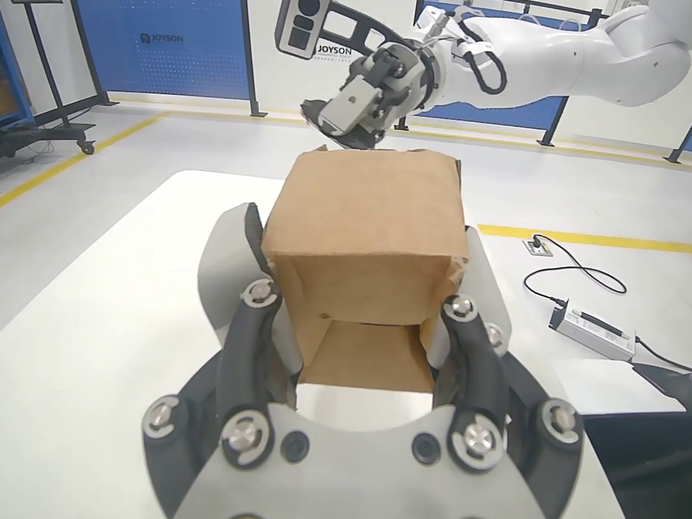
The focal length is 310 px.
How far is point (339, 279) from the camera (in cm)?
10.1
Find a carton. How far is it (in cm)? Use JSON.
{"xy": [364, 243], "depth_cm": 9.5}
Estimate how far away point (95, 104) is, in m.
2.823
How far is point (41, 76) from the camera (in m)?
2.194
